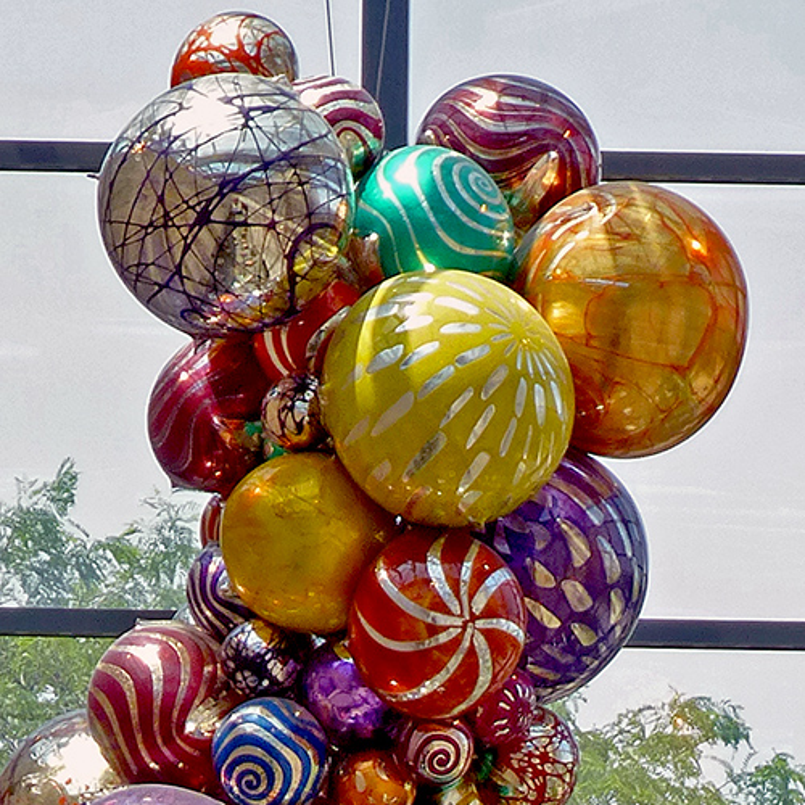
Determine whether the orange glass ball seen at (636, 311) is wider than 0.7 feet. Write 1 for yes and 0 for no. 1
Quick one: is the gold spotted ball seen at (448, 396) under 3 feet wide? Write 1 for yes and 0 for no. 1
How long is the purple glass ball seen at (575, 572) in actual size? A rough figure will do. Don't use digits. One foot.
